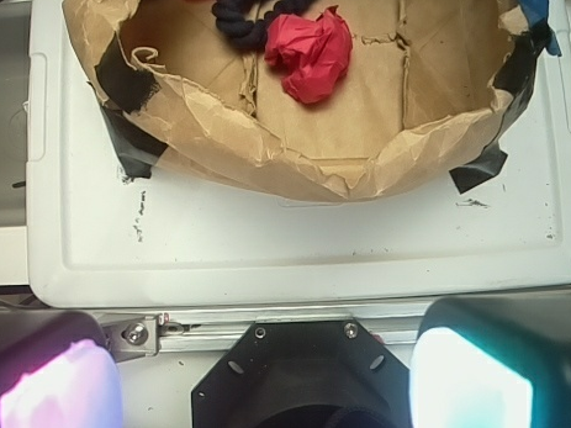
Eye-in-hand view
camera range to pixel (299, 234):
28.4 cm
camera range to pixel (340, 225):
28.6 cm
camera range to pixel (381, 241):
28.8 cm
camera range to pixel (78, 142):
27.8 cm
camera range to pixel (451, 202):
29.3 cm
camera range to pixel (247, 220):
28.2 cm
